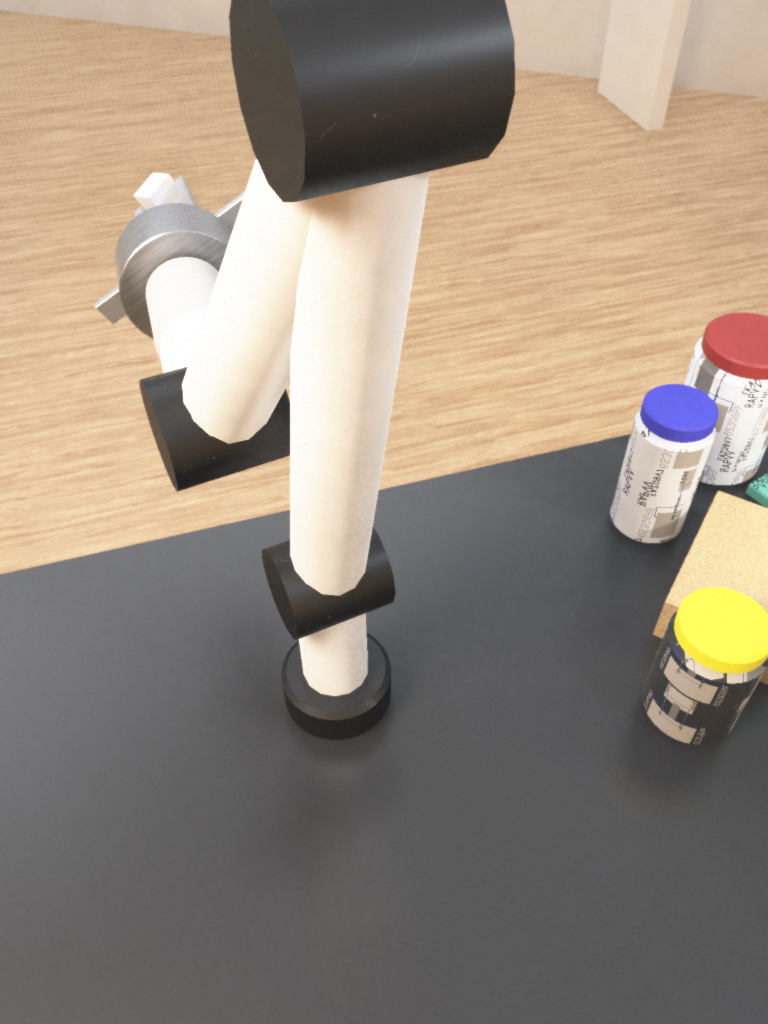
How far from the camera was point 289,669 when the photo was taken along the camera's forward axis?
0.597m

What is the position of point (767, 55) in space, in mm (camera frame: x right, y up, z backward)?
(1362, 1622, -3044)

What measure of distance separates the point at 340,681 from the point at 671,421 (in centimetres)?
30.6

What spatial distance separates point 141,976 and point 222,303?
39.3 cm

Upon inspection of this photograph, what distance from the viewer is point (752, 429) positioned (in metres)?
0.712

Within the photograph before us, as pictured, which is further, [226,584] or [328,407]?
[226,584]

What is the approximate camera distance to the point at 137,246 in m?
0.506

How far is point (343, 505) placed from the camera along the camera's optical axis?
412mm

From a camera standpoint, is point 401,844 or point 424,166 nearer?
point 424,166

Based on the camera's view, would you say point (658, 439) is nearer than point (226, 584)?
Yes

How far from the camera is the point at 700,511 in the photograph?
0.745 metres

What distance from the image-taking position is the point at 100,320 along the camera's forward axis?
219.2 cm

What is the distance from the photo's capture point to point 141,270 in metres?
0.514

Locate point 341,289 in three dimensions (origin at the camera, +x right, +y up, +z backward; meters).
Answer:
(-0.014, 0.076, -0.291)

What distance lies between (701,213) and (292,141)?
103.59 inches

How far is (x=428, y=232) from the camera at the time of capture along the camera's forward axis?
2485 millimetres

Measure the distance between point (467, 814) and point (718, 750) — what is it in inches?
7.14
